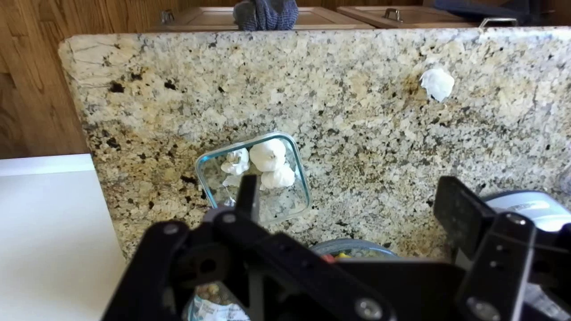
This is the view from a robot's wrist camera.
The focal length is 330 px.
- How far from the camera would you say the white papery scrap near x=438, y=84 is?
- 54.3 centimetres
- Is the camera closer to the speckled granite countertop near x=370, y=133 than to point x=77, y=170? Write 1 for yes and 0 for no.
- 1
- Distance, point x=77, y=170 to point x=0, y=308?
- 64.3 centimetres
